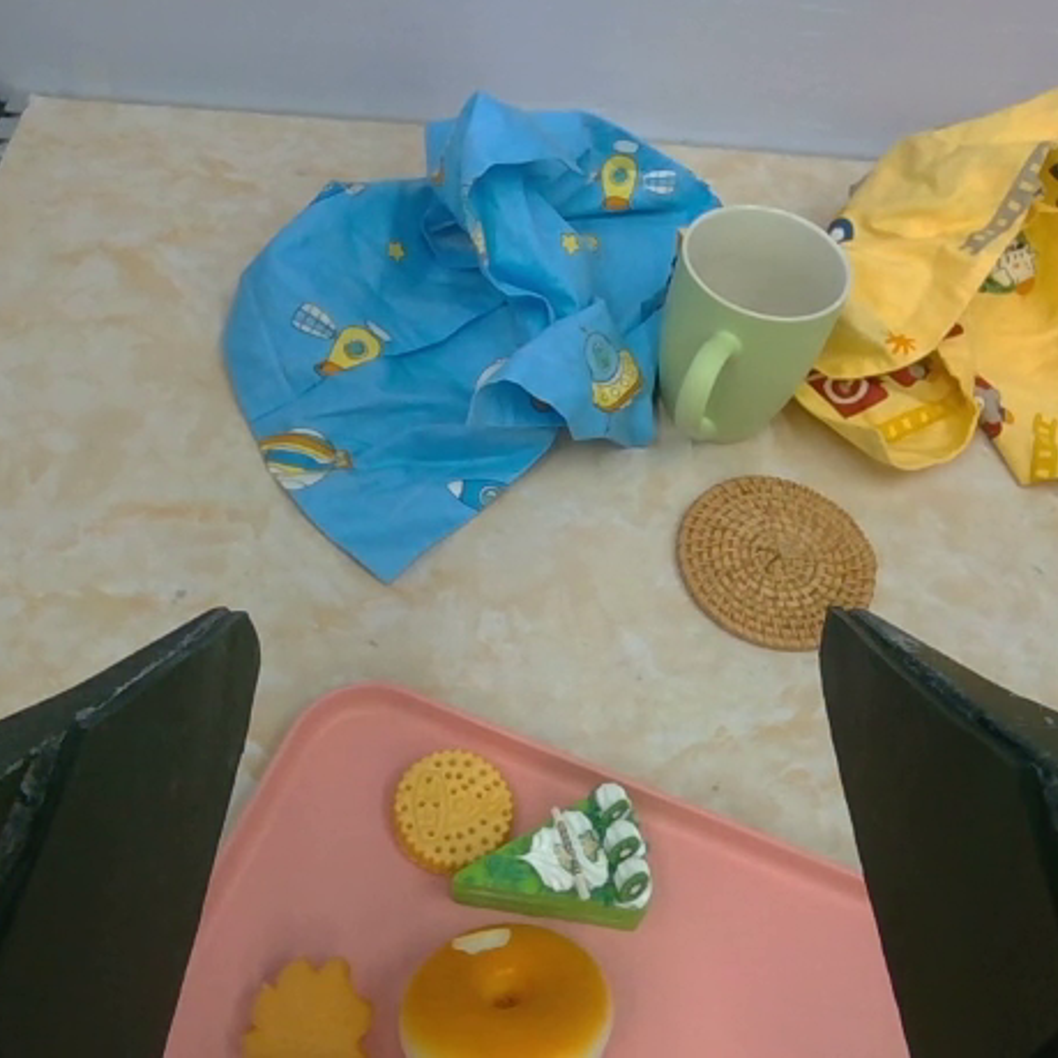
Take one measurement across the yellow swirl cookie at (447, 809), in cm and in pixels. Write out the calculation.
Actual size ~ 4.6 cm
Edges: (399, 837), (503, 778)
Apparent size = sqrt((503 - 399)**2 + (837 - 778)**2) = 120 px
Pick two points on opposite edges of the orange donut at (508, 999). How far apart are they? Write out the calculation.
Actual size ~ 6.5 cm
Edges: (409, 991), (607, 991)
Apparent size = 607 - 409 = 198 px
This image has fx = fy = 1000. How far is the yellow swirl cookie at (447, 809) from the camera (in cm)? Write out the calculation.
Distance = focal length * actual size / apparent size = 1000 * 4.6 / 120 = 38.3 cm
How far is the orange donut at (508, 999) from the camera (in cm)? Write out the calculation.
Distance = focal length * actual size / apparent size = 1000 * 6.5 / 198 = 32.8 cm
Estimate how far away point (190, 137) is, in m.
0.641
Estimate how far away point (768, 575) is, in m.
0.480
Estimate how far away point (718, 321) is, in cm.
45.2
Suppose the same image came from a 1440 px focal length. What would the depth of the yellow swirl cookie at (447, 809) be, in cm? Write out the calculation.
Distance = focal length * actual size / apparent size = 1440 * 4.6 / 120 = 55.2 cm
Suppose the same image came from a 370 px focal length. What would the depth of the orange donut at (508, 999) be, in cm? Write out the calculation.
Distance = focal length * actual size / apparent size = 370 * 6.5 / 198 = 12.1 cm
